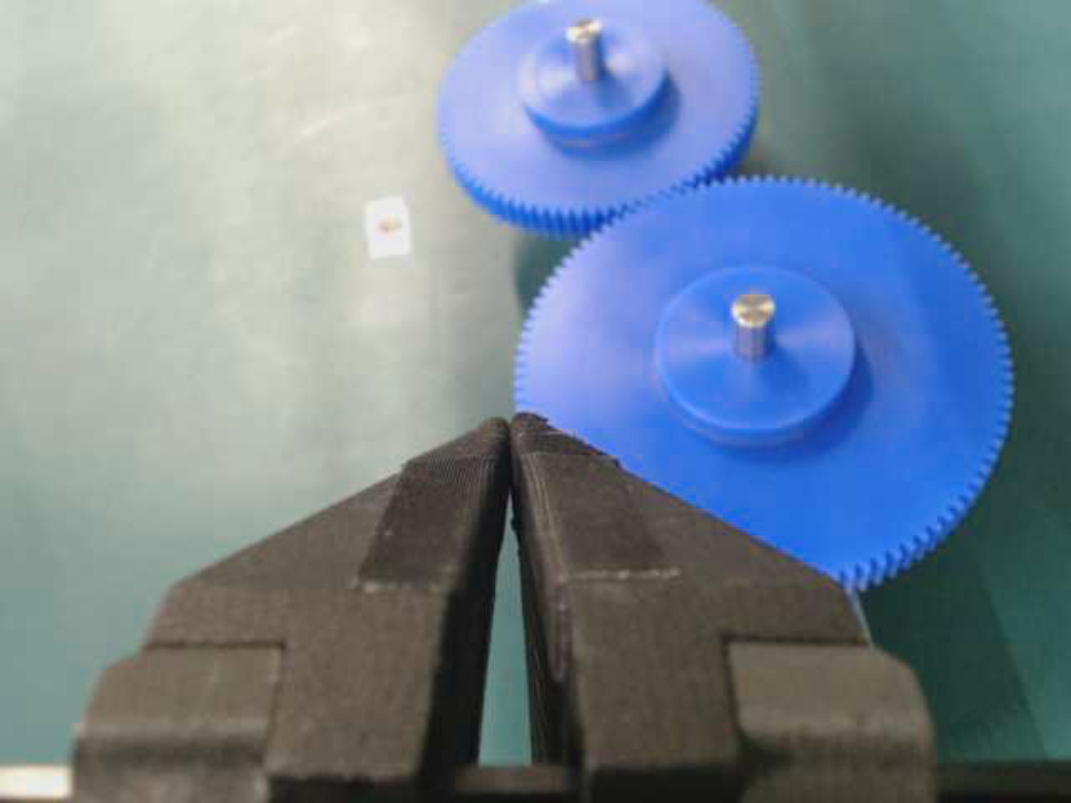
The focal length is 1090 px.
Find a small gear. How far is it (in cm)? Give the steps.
Position in the image: (586, 107)
Endpoints: (440, 118), (755, 118)
Size in pixels = 755 - 440 = 315 px
Real size ≈ 11.6 cm
Distance from the camera = focal length × real size / size in pixels = 1090 × 11.6 / 315 = 40.1 cm
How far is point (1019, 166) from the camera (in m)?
0.412
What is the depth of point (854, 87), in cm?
44.7
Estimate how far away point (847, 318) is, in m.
0.323
